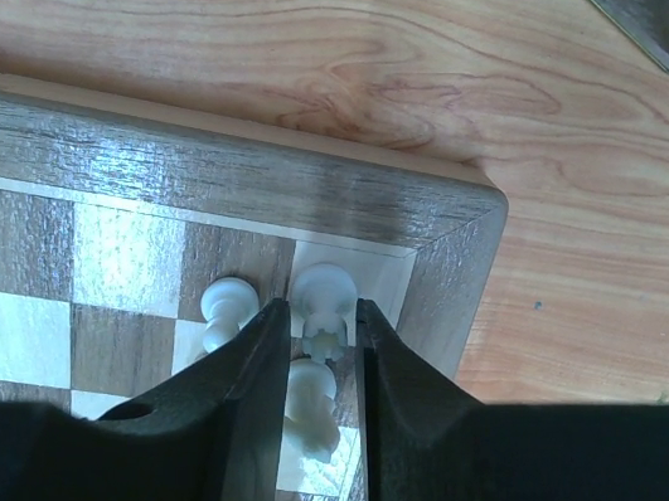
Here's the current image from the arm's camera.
lens-to-point at column 310, row 243 distance: 6 inches
the point at column 378, row 237 distance to camera: 6 inches
the point at column 32, row 88 depth estimate: 6 inches
camera range to the point at column 187, row 107: 6 inches
camera range to the point at column 136, row 222: 6 inches
